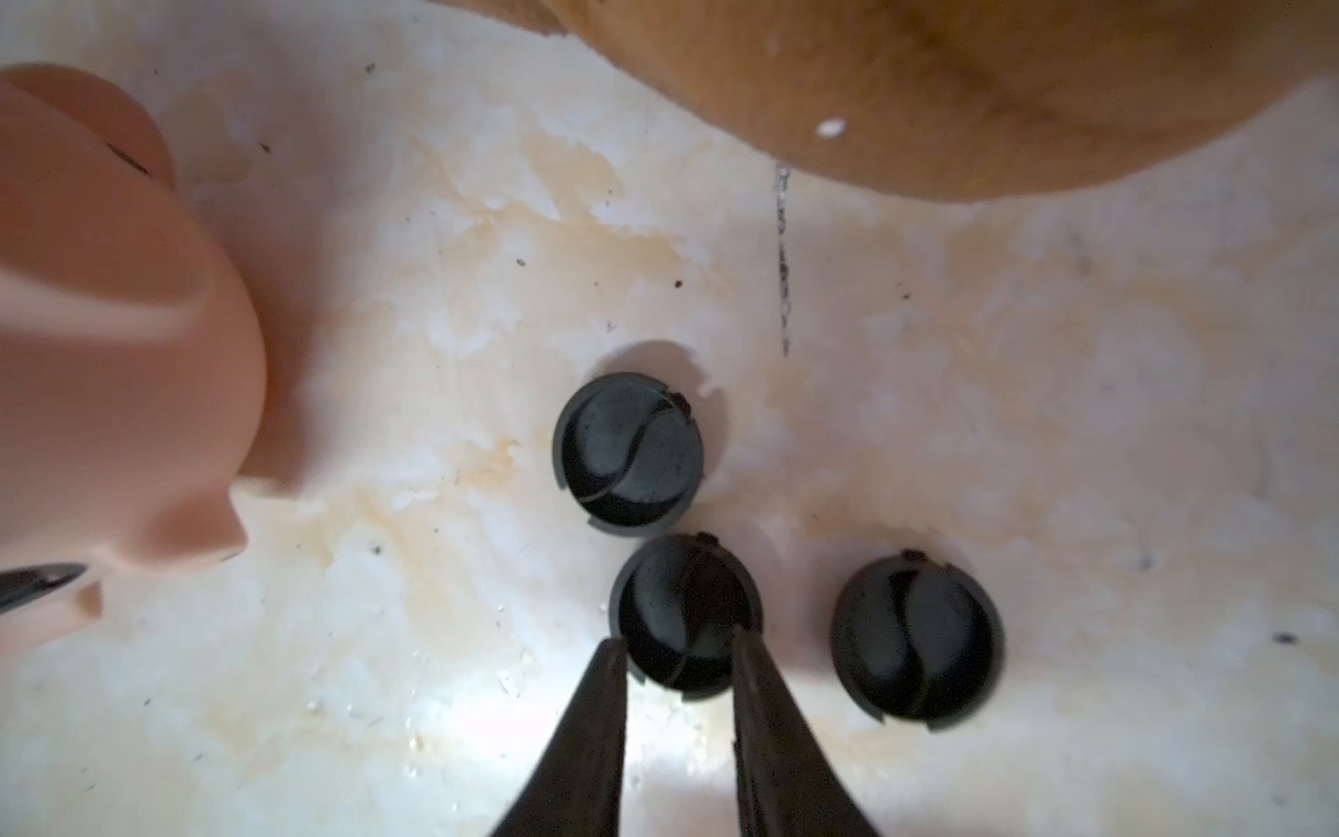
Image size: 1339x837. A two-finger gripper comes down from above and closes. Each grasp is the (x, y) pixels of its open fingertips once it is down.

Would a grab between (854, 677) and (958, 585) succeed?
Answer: No

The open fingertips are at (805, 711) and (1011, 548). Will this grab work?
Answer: Yes

